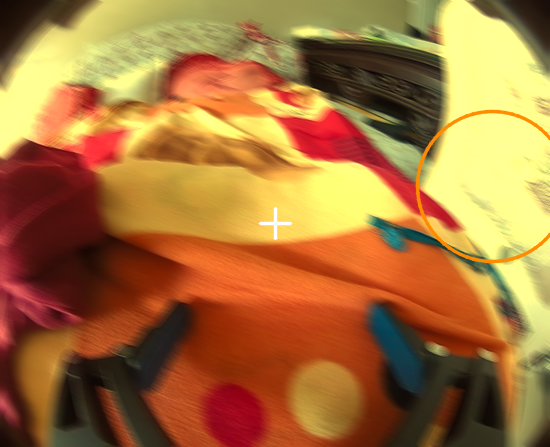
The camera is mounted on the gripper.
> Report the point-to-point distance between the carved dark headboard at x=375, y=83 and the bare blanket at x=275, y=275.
88.3 centimetres
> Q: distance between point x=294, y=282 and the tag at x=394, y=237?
7.4 centimetres
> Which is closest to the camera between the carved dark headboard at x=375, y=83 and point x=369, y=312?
point x=369, y=312
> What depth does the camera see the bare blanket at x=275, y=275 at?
10.0 centimetres
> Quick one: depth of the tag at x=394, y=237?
12.2 centimetres
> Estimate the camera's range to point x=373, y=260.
12.0 centimetres
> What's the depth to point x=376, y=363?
8.2 centimetres
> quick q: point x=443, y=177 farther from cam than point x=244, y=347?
yes
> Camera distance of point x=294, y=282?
10.0 centimetres
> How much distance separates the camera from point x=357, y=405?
6.9 centimetres
